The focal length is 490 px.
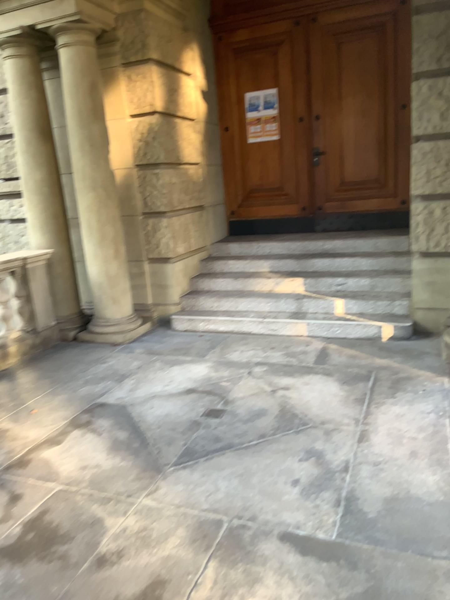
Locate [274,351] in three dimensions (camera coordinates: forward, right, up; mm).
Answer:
(4500, 457, -529)

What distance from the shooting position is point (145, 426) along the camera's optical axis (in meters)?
3.30

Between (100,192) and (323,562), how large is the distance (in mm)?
4008

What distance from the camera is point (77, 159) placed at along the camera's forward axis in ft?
16.0

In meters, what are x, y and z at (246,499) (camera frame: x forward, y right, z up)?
(2.46, 0.11, -1.02)

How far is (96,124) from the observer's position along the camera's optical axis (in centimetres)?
490

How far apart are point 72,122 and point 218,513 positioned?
12.8 ft

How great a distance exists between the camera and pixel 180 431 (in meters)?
3.19

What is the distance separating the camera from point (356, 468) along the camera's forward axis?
2.64 metres

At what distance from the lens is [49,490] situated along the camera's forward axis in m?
2.67

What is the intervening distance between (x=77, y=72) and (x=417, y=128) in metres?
3.16

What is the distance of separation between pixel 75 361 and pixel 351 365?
252 cm

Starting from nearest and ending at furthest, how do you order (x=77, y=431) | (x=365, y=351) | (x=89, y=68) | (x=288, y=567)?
(x=288, y=567), (x=77, y=431), (x=365, y=351), (x=89, y=68)

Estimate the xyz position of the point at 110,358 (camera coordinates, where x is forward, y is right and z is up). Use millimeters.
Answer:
(4648, -1070, -613)

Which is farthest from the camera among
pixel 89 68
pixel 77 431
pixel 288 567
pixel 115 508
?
pixel 89 68

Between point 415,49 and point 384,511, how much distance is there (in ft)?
12.3

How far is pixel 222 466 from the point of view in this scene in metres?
2.76

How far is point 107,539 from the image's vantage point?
226 cm

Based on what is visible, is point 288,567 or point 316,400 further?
point 316,400

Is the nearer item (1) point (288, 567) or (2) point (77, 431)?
(1) point (288, 567)

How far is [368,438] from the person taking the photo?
294 centimetres

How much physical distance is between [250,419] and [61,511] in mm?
1305
